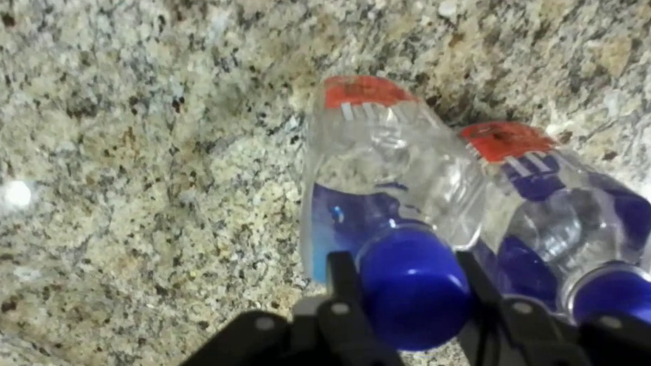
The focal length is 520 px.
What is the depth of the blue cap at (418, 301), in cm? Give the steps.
Physical size: about 3.5 cm
Edges: (386, 236), (440, 344)
Size in pixels = sqrt((440 - 386)^2 + (344 - 236)^2) = 121 px
Depth = focal length * physical size / size in pixels = 520 * 3.5 / 121 = 15.0 cm
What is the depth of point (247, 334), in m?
0.114
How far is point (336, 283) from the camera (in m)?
0.144
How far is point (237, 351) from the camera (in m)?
0.108
